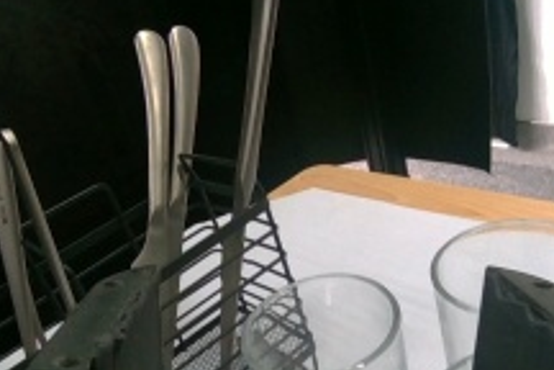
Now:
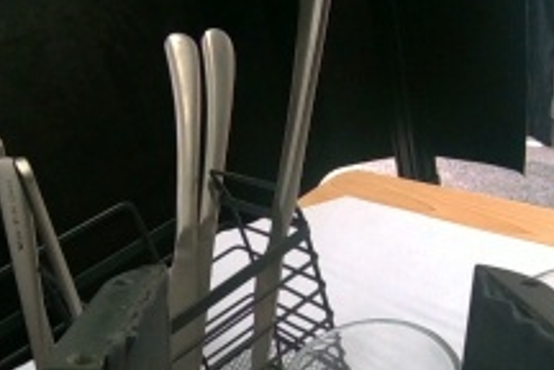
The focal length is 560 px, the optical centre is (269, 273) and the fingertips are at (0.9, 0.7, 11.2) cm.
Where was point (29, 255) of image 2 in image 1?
[13, 230]
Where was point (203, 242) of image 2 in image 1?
[174, 221]
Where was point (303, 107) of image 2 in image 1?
[259, 89]
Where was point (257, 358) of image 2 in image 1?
[225, 320]
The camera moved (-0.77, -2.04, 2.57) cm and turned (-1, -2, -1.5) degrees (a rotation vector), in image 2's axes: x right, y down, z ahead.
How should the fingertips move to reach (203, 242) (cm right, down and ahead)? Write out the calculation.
Match in image 1: (174, 221)
Lens distortion: small
With the camera's turn undone = (174, 221) rotated by (1, 2, 1.5) degrees = (195, 209)
Parallax in y = 209 - 242 = -33 px
Pixels from centre = 209 - 273 = -64 px
Depth = (focal length × move down - pixels from centre × move ahead) / parallax = (560 × (-2.04) - (-64) × 2.57) / (-33) = (-1142.4 - (-164.48)) / (-33) = -977.92 / (-33) = 29.6 cm
Right of the camera = (x - centre x) × depth / focal length = (203 - 269) × 29.6 / 560 = -3.5 cm
Down from the camera = (y - centre y) × depth / focal length = (242 - 273) × 29.6 / 560 = -1.6 cm
From the fingertips = (right, down, depth) - fingertips = (-3.5, -1.6, 29.6) - (0.9, 0.7, 11.2) = (-4.4, -2.3, 18.4) cm
Between the fingers? no
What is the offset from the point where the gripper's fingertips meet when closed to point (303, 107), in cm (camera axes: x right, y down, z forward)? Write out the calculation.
Match in image 1: (259, 89)
Lens distortion: small
With the camera's turn undone = (259, 89) rotated by (1, 2, 1.5) degrees = (284, 78)
Parallax in y = 78 - 107 = -29 px
Pixels from centre = 78 - 273 = -195 px
Depth = (focal length × move down - pixels from centre × move ahead) / parallax = (560 × (-2.04) - (-195) × 2.57) / (-29) = (-1142.4 - (-501.15)) / (-29) = -641.25 / (-29) = 22.1 cm
Right of the camera = (x - centre x) × depth / focal length = (303 - 269) × 22.1 / 560 = 1.3 cm
Down from the camera = (y - centre y) × depth / focal length = (107 - 273) × 22.1 / 560 = -6.6 cm
From the fingertips = (right, down, depth) - fingertips = (1.3, -6.6, 22.1) - (0.9, 0.7, 11.2) = (0.4, -7.3, 10.9) cm
Between the fingers? no
